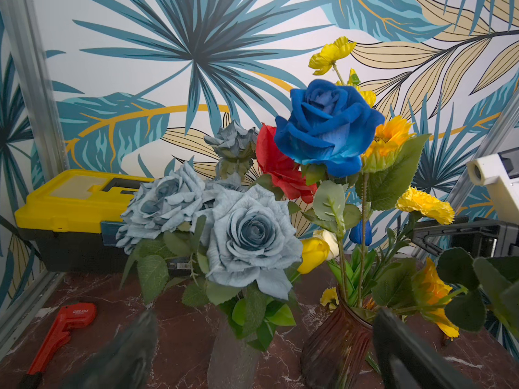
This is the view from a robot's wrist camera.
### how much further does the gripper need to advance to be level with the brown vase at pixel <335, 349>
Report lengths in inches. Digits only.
5.8

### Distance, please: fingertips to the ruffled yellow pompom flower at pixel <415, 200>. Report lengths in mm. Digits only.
276

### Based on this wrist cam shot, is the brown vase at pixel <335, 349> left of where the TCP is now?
No.

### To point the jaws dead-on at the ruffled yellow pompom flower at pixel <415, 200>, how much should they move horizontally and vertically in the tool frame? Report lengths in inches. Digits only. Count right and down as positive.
(7.8, 1.9)

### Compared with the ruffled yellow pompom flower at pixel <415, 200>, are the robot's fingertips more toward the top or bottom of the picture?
Bottom.

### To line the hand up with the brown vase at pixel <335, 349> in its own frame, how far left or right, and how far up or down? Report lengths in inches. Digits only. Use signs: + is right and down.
(4.5, 11.1)

